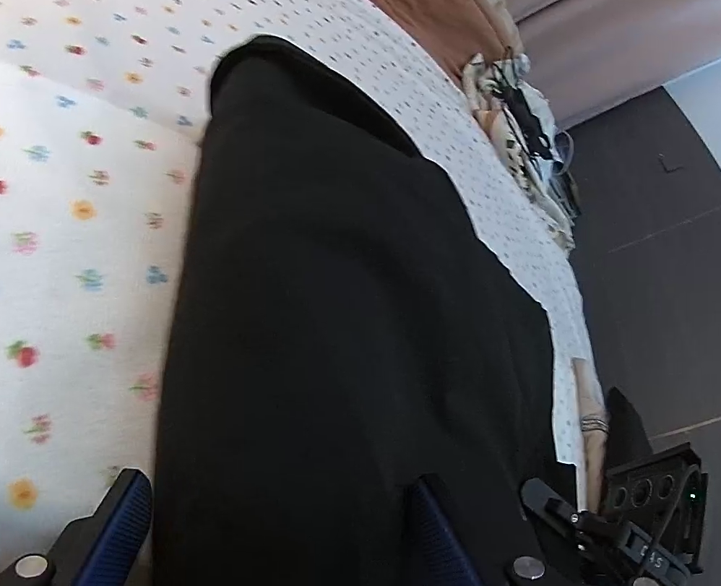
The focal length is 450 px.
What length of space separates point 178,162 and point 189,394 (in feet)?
0.347

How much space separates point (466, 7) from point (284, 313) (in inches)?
31.94

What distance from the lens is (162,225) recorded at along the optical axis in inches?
5.92

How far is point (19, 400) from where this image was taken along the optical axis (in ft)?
0.290

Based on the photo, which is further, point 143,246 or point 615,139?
point 615,139

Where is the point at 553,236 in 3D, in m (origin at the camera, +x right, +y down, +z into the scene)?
(0.358, -0.112, 0.766)

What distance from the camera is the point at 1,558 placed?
6.7 cm

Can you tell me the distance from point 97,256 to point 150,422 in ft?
0.185

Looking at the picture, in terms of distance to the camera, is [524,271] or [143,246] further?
[524,271]

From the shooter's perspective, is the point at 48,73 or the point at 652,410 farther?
the point at 652,410

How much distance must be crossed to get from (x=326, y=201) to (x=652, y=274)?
65.62 inches

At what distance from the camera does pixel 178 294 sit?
0.431ft

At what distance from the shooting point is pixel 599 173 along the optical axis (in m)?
1.647

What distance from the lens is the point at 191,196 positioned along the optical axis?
0.162 m

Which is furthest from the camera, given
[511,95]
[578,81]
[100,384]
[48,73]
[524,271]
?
[578,81]

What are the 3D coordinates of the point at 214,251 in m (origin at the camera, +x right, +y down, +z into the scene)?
(-0.044, -0.013, 0.130)

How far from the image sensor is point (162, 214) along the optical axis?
152mm

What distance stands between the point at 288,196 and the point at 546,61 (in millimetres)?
1752

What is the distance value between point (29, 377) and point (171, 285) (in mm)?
60

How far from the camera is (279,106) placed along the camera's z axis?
17.5cm

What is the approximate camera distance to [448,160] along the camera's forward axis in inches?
17.77

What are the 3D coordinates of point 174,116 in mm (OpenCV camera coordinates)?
(-79, -83, 178)

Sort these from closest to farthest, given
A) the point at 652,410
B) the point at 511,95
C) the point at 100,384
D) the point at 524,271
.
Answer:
the point at 100,384 < the point at 524,271 < the point at 511,95 < the point at 652,410
